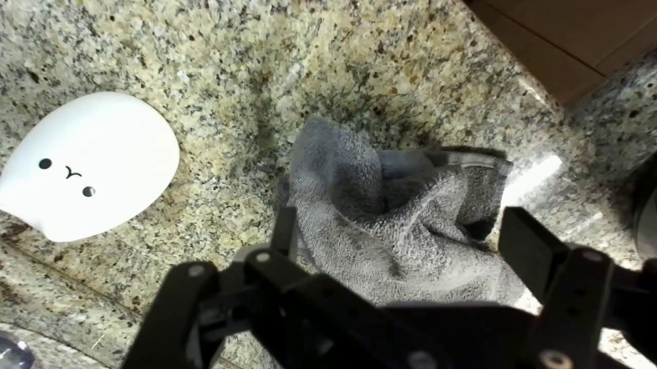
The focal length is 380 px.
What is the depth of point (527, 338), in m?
0.075
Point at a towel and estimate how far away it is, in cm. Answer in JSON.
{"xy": [353, 240], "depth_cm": 37.9}
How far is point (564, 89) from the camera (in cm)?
43.0
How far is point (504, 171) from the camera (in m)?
0.374
